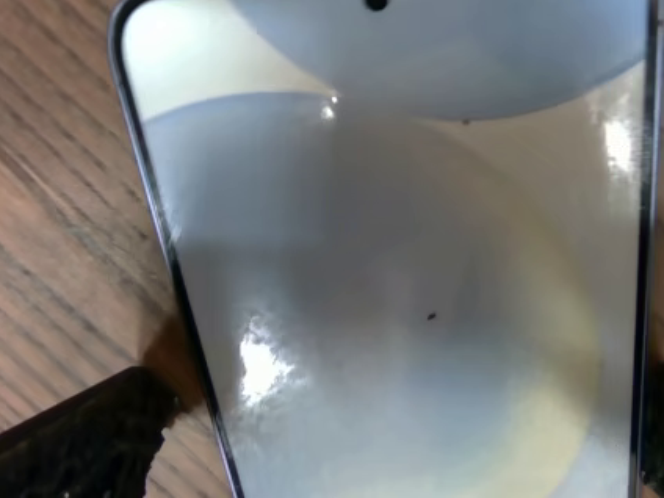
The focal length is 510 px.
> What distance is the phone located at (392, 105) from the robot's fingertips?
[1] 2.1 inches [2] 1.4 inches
1
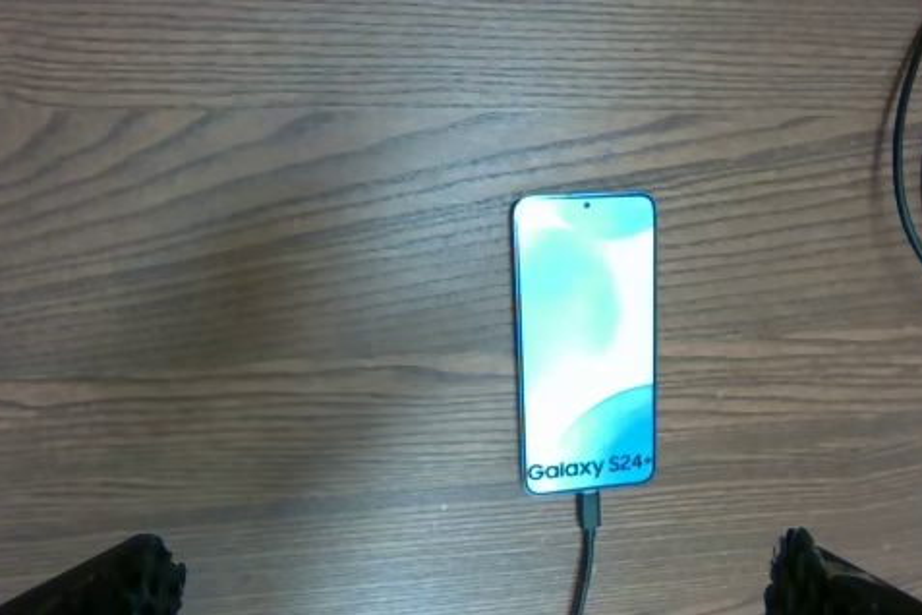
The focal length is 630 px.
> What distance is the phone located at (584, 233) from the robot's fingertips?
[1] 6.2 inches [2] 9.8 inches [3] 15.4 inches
2
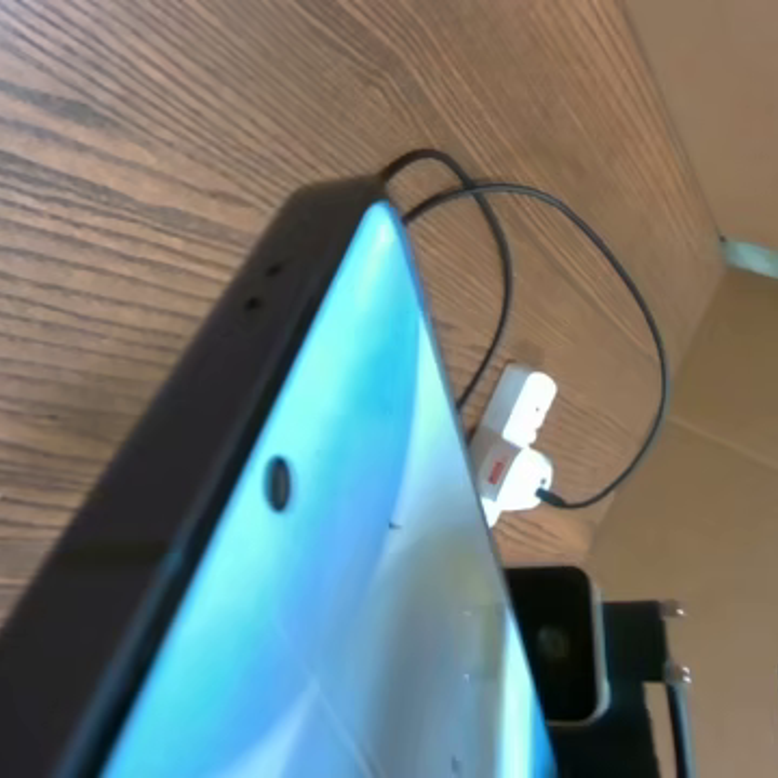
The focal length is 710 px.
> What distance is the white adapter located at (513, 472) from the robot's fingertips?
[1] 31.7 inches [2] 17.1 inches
2
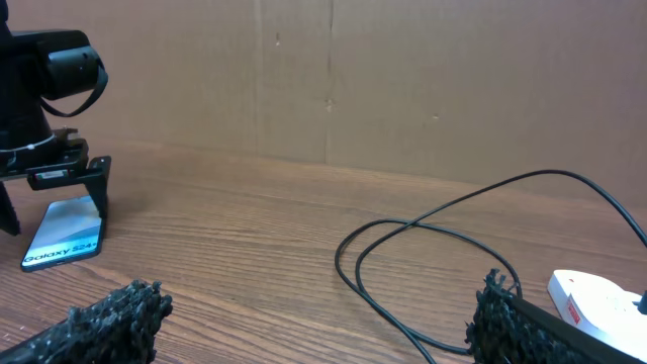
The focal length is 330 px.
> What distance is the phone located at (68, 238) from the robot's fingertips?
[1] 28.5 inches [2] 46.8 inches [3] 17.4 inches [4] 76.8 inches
3
